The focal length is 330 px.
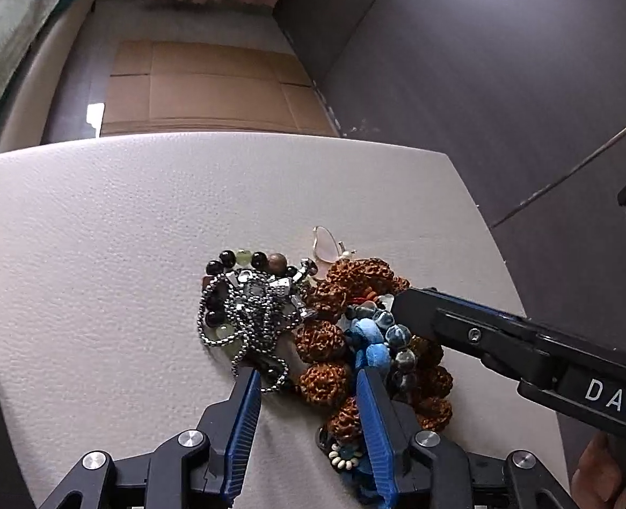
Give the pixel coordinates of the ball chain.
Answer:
(259, 322)

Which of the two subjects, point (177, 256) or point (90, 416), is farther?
point (177, 256)

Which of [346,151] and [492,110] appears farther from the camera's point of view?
[492,110]

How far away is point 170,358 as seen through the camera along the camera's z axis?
11.4 centimetres

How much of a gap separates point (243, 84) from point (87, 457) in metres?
1.048

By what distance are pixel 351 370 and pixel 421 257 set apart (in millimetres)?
105

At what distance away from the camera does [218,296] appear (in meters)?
0.127

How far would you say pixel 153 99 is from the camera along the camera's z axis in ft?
2.443

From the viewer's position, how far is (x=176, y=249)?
136 millimetres

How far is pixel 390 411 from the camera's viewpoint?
0.273ft

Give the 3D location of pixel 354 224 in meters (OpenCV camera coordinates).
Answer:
(0.024, -0.017, 0.188)

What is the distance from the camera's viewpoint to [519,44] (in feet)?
1.480

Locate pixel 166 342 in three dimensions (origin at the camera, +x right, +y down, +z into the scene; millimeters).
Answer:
(-57, 33, 116)

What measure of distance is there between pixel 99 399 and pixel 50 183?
10.4 centimetres

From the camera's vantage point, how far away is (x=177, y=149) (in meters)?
0.161

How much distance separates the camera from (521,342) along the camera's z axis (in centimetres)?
8.0

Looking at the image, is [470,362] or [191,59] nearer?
[470,362]

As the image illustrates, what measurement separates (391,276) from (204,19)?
4.629ft
